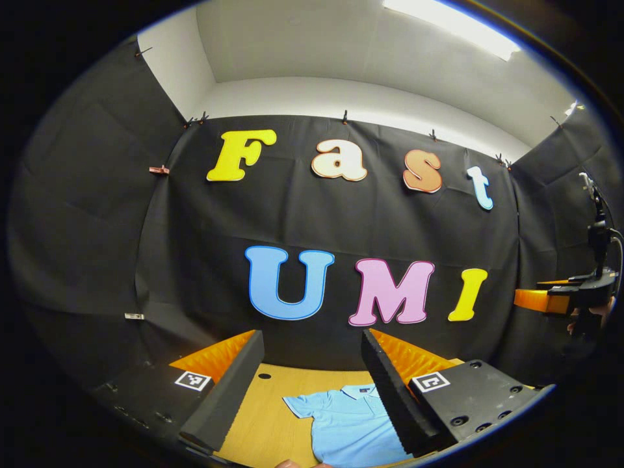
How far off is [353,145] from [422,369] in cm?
105.2

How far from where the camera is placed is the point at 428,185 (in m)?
0.86

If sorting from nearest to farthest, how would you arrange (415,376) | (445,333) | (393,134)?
1. (415,376)
2. (445,333)
3. (393,134)

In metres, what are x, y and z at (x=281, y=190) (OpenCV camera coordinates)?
(-0.127, -0.205, 0.831)

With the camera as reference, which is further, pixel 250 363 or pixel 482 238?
pixel 482 238

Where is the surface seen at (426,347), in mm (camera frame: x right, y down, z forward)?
(536, 601, 727)

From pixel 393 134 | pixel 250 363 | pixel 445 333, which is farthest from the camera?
pixel 393 134

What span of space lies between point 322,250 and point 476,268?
765mm

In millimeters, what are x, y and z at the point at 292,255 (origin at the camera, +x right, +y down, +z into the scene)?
(-74, 90, 771)

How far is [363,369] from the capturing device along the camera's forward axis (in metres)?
0.74

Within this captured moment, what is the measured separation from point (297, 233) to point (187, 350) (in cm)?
78.7

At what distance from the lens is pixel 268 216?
800 millimetres

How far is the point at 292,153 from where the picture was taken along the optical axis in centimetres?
89.0

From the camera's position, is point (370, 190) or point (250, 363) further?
point (370, 190)

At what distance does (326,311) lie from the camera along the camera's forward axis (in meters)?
0.75

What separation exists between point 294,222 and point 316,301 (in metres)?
0.36

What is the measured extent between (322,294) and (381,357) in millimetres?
681

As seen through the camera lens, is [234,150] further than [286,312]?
Yes

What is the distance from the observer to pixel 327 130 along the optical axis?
37.92 inches

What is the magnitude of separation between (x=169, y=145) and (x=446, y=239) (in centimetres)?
148.2

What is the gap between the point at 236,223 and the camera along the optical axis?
787 mm

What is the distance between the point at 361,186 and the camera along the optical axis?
84.8 cm

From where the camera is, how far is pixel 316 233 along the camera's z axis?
793mm
